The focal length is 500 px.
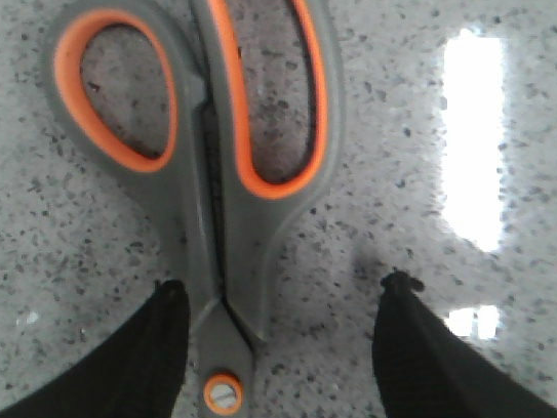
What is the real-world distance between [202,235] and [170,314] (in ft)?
0.128

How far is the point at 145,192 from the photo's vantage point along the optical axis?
0.137 m

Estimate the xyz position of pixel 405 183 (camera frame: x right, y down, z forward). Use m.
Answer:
(0.034, -0.007, 0.133)

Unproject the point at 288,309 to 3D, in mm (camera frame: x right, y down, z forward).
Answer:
(3, 28, 142)

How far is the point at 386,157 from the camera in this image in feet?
0.435

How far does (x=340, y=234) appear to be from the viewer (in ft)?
0.450

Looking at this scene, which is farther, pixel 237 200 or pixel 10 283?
pixel 10 283

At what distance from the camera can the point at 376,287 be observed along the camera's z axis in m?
0.138

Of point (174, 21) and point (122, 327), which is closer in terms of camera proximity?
point (122, 327)

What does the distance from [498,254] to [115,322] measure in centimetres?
10.7

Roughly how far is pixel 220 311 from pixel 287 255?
24mm

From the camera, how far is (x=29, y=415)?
0.067m

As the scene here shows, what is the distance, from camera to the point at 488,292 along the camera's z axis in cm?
13.4

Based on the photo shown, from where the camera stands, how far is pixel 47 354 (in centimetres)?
15.3

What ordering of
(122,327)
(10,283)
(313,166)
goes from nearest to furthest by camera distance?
(122,327) < (313,166) < (10,283)

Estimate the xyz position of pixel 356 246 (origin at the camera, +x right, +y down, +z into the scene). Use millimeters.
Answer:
(21, 10, 137)

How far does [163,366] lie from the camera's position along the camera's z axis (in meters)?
0.095

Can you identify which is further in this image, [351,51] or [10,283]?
[10,283]

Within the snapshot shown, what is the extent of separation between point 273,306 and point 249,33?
7.5cm

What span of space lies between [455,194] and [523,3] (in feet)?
0.164

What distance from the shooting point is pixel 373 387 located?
0.465 feet

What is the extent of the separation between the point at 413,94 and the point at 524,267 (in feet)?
0.174

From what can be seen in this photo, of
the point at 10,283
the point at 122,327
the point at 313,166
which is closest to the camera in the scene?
the point at 122,327
